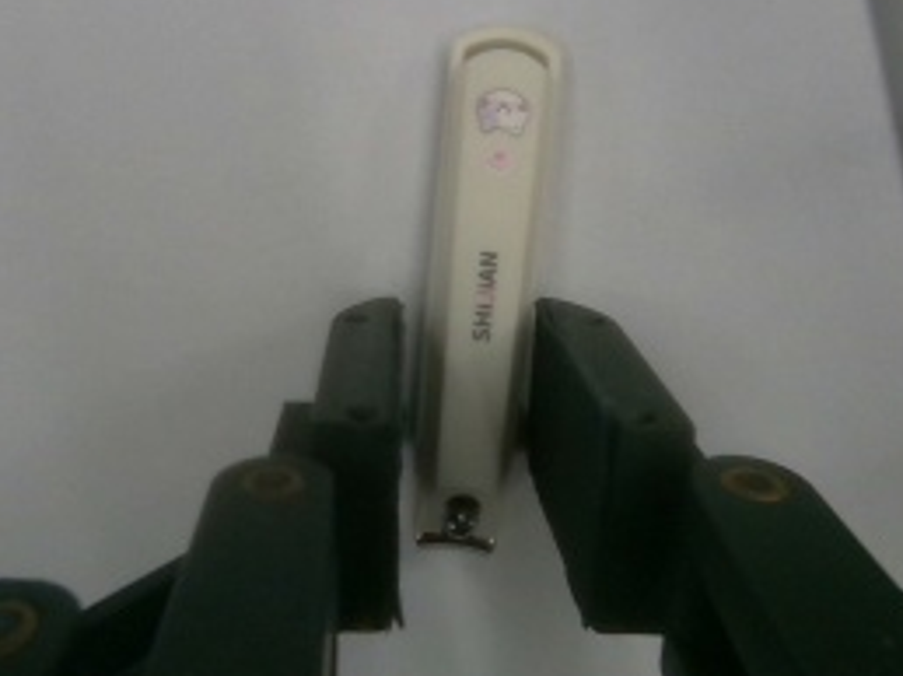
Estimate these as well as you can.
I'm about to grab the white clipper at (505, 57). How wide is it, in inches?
0.5in

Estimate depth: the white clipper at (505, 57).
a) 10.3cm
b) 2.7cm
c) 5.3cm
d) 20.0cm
a)

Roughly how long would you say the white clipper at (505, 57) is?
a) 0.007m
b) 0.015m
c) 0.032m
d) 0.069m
d)

